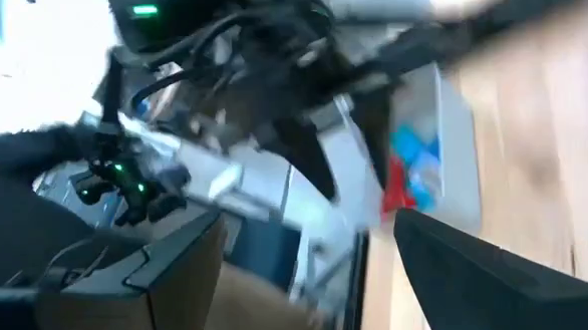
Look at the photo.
is the point at (582, 77) nearer to camera compared to the point at (52, 64)
1: No 2: Yes
2
Camera-to-point at (405, 41) range?
1: 18.8 cm 2: 5.0 cm 3: 9.7 cm 4: 36.6 cm
1
i need the depth for the point at (282, 177)
1: 256.4 cm 2: 132.2 cm
1
Estimate how far the point at (260, 230) lies from the point at (405, 41) in the physical scene.
1: 89.6 cm 2: 126.9 cm 3: 179.6 cm 4: 63.3 cm
2
